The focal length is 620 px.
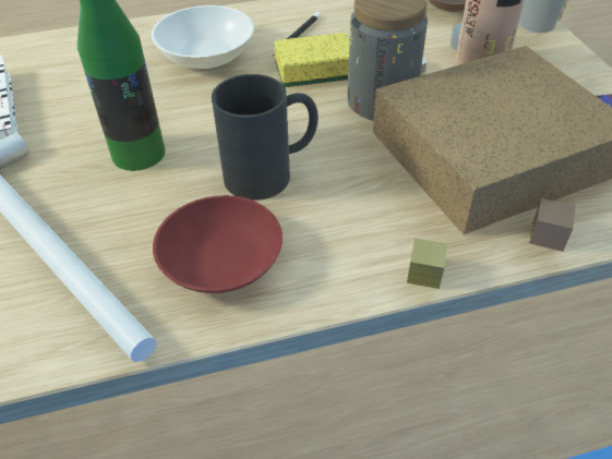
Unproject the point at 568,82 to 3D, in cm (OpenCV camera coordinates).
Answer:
(28.5, -16.0, 68.3)

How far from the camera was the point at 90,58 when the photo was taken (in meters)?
0.588

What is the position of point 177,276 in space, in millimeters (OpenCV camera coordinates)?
(-116, 42, 561)

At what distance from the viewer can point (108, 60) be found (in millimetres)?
587

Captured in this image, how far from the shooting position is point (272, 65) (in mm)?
827

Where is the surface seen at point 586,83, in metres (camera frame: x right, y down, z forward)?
(0.350, -0.183, 0.788)

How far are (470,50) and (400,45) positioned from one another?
14.8 cm

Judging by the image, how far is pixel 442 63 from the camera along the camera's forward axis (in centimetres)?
82.4

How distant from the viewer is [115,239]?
614 millimetres

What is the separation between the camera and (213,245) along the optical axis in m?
0.600

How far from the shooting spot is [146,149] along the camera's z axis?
0.671 meters

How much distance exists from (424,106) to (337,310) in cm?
24.6

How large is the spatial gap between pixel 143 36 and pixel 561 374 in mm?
1174

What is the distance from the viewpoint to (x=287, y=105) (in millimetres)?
620

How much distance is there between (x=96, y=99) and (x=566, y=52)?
60.4cm

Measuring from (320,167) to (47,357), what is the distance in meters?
0.334

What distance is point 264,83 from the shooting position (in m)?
0.624

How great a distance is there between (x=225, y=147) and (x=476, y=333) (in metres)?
1.104
